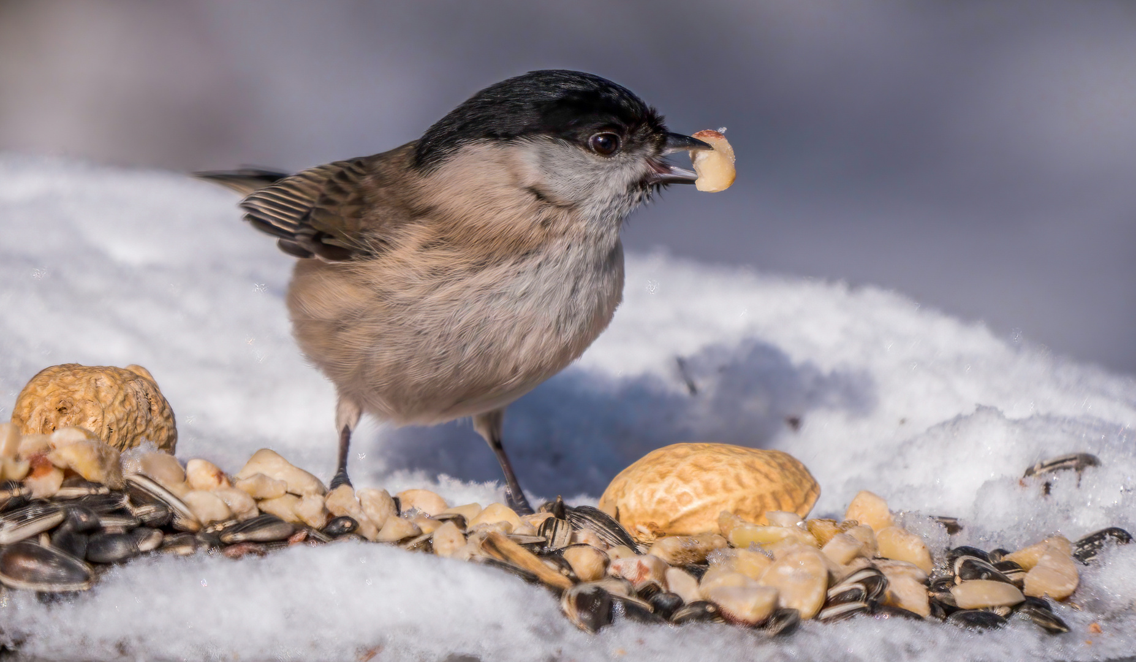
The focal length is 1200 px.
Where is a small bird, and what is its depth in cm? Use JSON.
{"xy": [465, 252], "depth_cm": 16.7}
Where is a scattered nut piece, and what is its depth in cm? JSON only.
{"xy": [282, 472], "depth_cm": 15.5}
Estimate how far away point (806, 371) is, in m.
0.243
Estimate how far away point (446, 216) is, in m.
0.171
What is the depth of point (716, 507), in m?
0.161
